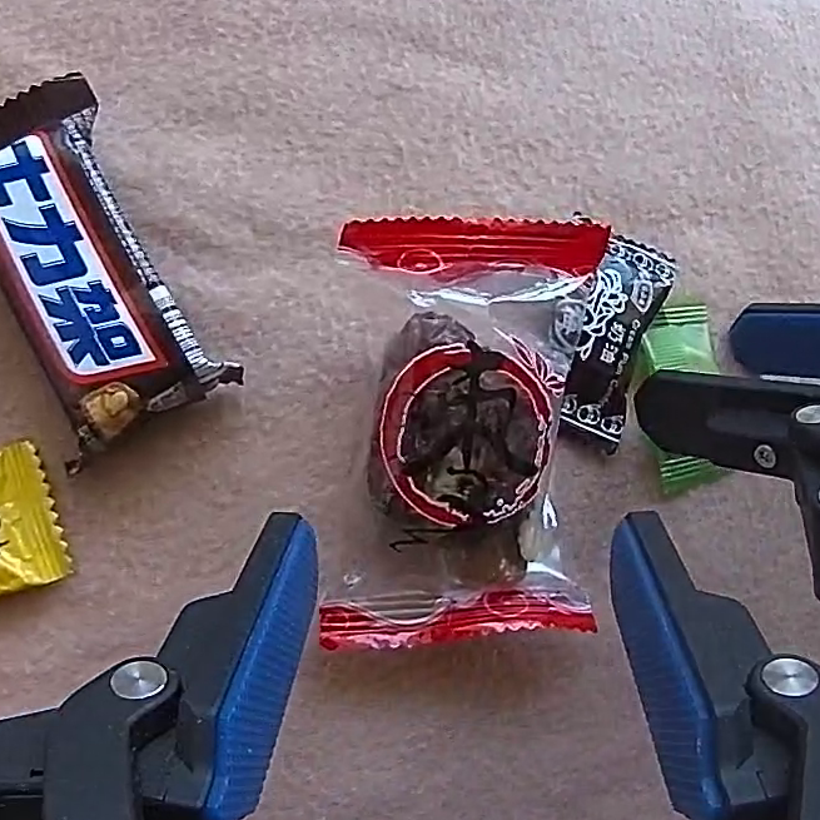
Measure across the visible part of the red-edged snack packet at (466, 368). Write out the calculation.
Physical size ≈ 8.1 cm
Edges: (456, 640), (472, 219)
Size in pixels = √((472 - 456)² + (640 - 219)²) = 421 px
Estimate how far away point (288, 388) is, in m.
0.15
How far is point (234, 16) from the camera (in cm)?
16.9
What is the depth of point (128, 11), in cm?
16.1
